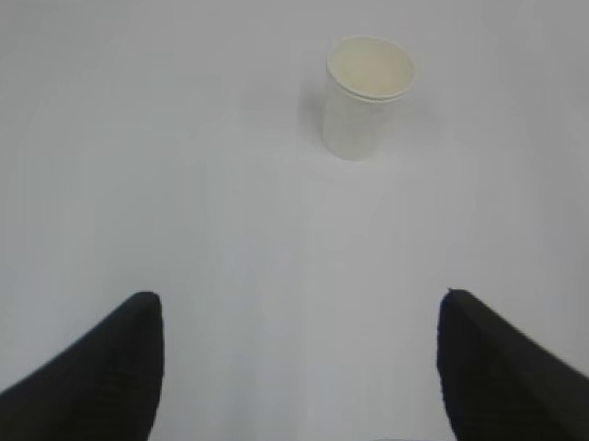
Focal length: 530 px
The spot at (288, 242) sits 0.411 m from the camera.
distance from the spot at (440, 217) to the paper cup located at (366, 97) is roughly 0.121 m
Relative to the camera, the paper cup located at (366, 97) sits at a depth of 0.397 m.
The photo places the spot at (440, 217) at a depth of 0.441 m.
